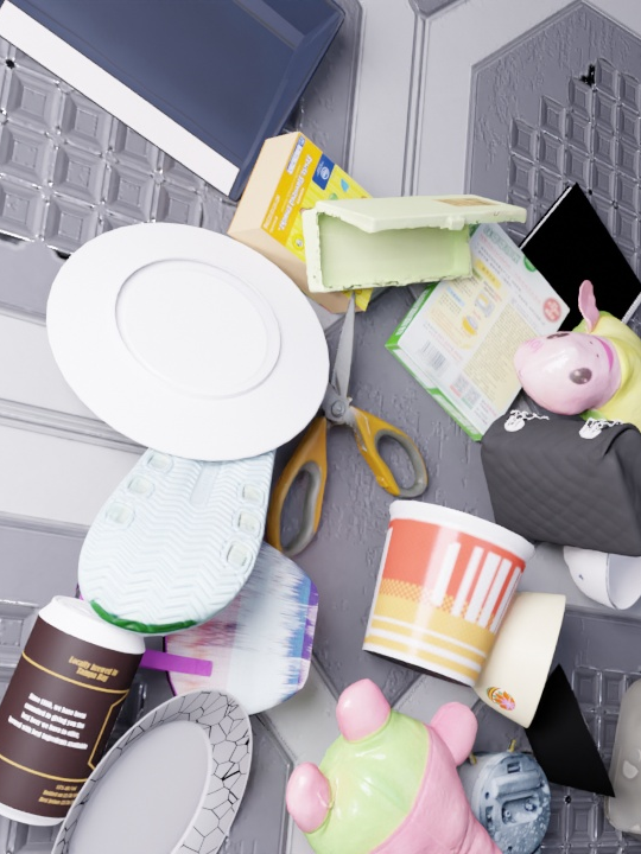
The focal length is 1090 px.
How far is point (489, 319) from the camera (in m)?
0.995
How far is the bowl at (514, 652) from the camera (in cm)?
94.7
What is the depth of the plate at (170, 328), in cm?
78.3
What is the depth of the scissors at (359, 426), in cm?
89.4
